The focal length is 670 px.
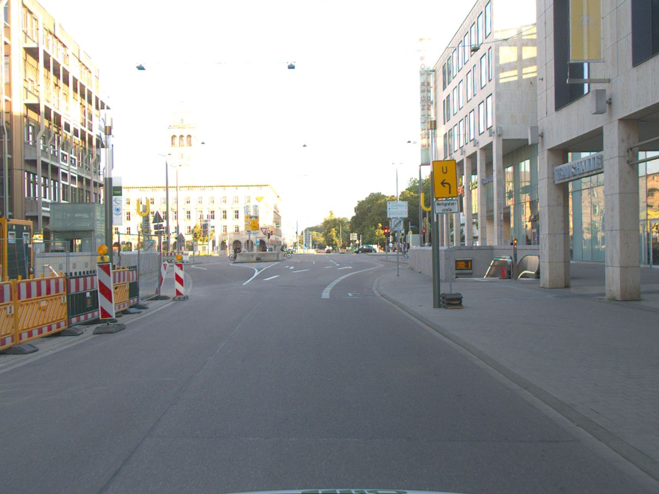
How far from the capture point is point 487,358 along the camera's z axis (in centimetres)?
910

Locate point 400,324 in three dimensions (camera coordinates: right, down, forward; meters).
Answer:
(1.41, 1.48, 13.37)

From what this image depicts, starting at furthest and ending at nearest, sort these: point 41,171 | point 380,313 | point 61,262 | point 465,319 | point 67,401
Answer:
point 41,171 > point 61,262 > point 380,313 > point 465,319 > point 67,401

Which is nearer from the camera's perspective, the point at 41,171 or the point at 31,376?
the point at 31,376

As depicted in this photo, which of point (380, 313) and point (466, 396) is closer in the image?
point (466, 396)

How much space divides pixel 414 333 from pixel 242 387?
5328mm

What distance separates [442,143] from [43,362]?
66482 millimetres

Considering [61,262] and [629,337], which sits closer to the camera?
[629,337]

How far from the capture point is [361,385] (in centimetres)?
737

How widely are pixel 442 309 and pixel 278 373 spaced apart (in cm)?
866

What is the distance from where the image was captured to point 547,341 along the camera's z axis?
1025 cm

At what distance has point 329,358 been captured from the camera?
357 inches

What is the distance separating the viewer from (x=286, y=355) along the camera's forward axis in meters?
9.24

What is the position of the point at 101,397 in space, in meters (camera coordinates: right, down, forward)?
(-2.33, 1.47, 6.77)

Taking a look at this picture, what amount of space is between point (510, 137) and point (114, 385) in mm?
48044

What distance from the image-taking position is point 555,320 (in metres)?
12.8

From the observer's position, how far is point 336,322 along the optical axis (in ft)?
44.5

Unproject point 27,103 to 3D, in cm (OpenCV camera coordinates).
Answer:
(-2264, -1027, 4941)

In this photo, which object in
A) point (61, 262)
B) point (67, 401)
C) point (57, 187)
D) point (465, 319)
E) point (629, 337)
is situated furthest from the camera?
point (57, 187)

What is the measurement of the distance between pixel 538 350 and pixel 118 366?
18.9ft

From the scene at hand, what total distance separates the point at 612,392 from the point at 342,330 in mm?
5931

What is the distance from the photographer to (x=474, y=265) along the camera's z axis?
39.0m

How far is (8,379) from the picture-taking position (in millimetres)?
8049
